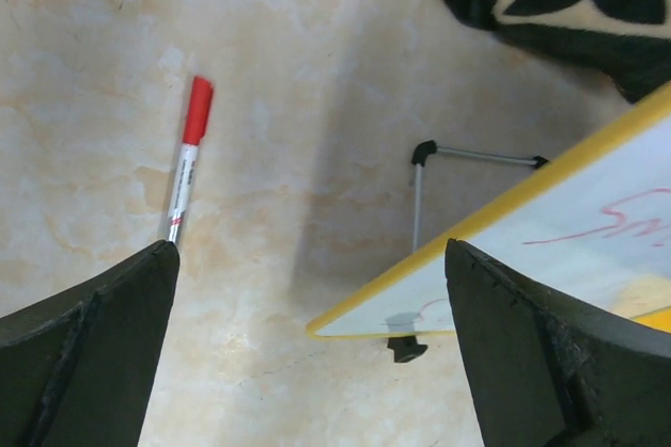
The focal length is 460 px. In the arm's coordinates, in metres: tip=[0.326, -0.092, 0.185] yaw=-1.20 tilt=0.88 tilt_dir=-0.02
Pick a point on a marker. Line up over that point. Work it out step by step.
Marker: pixel (203, 92)
Where the gripper would land: (202, 203)
Offset right in the image ≈ -0.001 m
Offset up in the image ≈ 0.070 m
Image right, in the arm's axes = (cos(yaw), sin(yaw)) = (cos(-1.20), sin(-1.20)) = (0.362, -0.932)
Image up, in the arm's axes = (-sin(yaw), cos(yaw)) = (0.932, 0.362)
Move = offset right * image right + offset up * image up = -0.001 * (0.362, -0.932) + 0.070 * (0.932, 0.362) = (0.065, 0.026) m
New position = tip + move = (0.326, -0.092) + (0.065, 0.026) = (0.391, -0.066) m
Distance to move = sqrt(0.065^2 + 0.026^2) = 0.070 m
Lined up already (within 0.02 m)? 0.070 >= 0.02, so no
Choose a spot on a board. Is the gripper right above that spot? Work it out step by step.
Board: pixel (630, 214)
Where the gripper would land: (202, 203)
Offset right in the image ≈ 0.138 m
Offset up in the image ≈ 0.007 m (measured parallel to the ground, though from here the point appears below the landing spot)
Image right, in the arm's axes = (cos(yaw), sin(yaw)) = (cos(-1.20), sin(-1.20)) = (0.362, -0.932)
Image up, in the arm's axes = (-sin(yaw), cos(yaw)) = (0.932, 0.362)
Move = offset right * image right + offset up * image up = 0.138 * (0.362, -0.932) + 0.007 * (0.932, 0.362) = (0.056, -0.126) m
New position = tip + move = (0.326, -0.092) + (0.056, -0.126) = (0.382, -0.218) m
Distance to move = sqrt(0.056^2 + (-0.126)^2) = 0.138 m
Lined up (within 0.02 m)? 0.138 >= 0.02, so no
